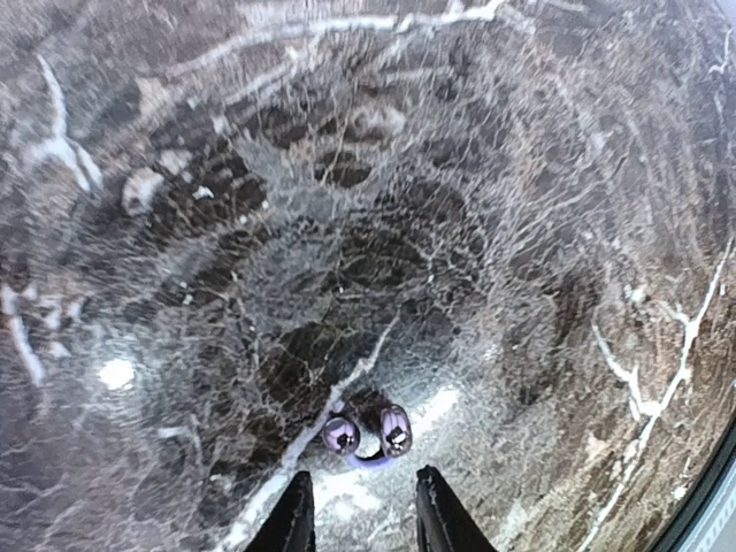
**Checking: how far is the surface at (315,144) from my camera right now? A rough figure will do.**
132 millimetres

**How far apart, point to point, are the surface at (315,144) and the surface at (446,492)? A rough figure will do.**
114 millimetres

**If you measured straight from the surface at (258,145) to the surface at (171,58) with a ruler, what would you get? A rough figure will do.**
51 millimetres

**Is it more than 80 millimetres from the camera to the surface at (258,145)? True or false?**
true

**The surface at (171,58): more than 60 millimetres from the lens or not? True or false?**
true

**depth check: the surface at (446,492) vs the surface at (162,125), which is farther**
the surface at (162,125)

